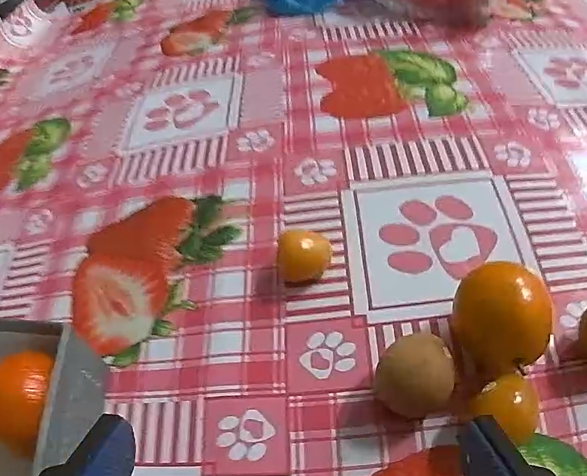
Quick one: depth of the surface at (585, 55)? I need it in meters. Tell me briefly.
About 0.263 m from the camera.
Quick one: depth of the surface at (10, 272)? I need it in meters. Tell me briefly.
About 0.217 m from the camera.
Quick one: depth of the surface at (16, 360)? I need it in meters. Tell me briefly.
About 0.134 m from the camera.
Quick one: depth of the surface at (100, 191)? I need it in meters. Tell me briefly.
About 0.241 m from the camera.
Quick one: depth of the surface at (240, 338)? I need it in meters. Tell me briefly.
About 0.169 m from the camera.
